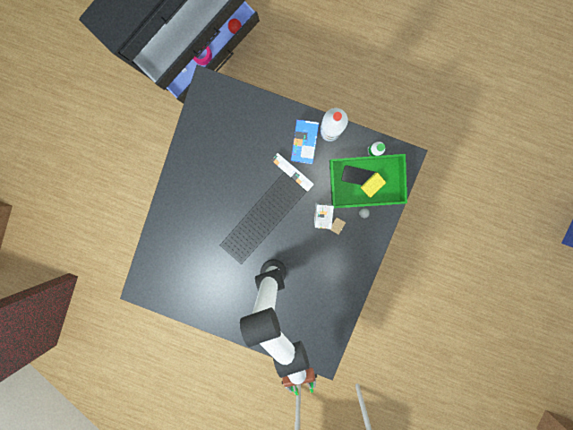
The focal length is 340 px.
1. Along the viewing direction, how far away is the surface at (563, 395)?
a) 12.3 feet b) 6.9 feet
b)
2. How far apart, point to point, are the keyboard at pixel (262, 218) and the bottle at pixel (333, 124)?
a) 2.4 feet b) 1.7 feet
b)
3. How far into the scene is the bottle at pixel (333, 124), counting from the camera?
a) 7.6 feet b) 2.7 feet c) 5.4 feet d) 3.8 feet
d)
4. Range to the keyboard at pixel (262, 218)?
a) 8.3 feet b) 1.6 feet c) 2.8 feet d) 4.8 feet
d)
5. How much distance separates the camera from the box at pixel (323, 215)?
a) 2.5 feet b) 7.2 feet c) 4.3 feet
c)
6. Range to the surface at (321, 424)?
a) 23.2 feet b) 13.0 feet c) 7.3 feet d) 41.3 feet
c)
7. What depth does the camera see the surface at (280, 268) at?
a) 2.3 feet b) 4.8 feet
b)
